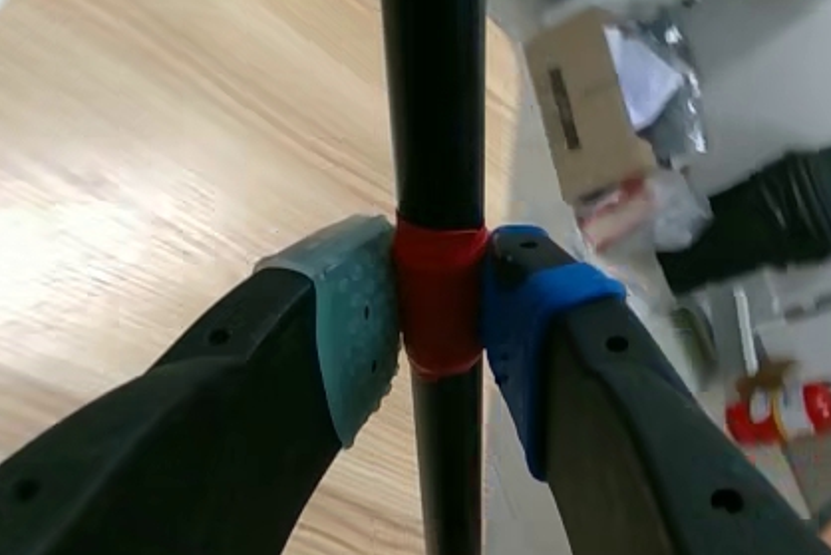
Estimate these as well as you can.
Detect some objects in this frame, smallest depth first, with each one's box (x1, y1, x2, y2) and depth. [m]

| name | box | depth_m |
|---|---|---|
| clear plastic bag | [577, 169, 712, 255] | 2.105 |
| cardboard box | [525, 10, 656, 203] | 2.109 |
| clear plastic bag | [622, 12, 708, 167] | 2.263 |
| white plastic part | [734, 286, 759, 376] | 2.436 |

